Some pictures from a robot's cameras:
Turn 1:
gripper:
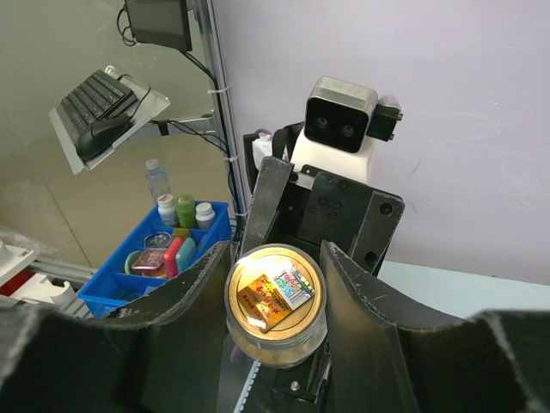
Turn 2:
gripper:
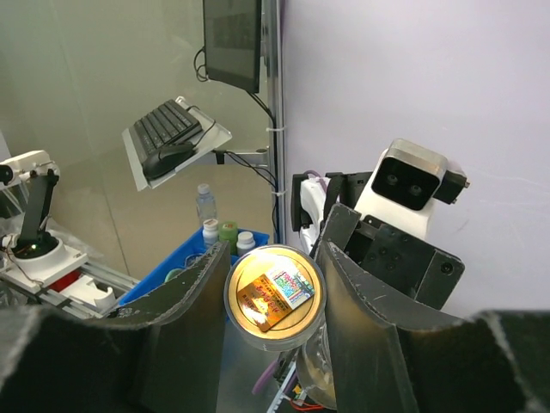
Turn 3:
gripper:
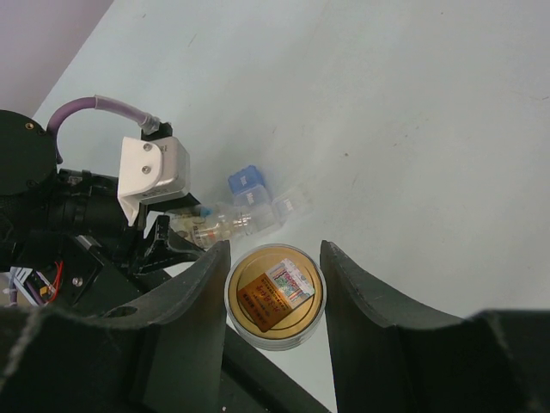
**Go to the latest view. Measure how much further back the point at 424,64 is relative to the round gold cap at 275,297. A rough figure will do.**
~26 cm

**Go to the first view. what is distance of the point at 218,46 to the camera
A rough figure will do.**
~65 cm

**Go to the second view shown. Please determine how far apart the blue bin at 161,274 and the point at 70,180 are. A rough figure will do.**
~103 cm

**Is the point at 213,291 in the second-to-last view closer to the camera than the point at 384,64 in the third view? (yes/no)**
yes

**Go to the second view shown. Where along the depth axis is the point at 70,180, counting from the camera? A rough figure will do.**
~151 cm

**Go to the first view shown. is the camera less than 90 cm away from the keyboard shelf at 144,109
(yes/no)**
yes

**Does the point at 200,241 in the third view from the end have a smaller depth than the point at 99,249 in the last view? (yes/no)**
no

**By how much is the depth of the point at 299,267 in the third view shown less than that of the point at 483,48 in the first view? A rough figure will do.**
40 cm

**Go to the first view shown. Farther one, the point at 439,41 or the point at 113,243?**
the point at 113,243

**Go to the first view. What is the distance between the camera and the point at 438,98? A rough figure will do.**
~59 cm

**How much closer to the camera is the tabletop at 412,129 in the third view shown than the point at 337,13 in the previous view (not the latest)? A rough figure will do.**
24 cm

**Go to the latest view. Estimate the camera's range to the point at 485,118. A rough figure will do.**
~35 cm

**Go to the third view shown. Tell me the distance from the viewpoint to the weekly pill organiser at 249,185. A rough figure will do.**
~41 cm

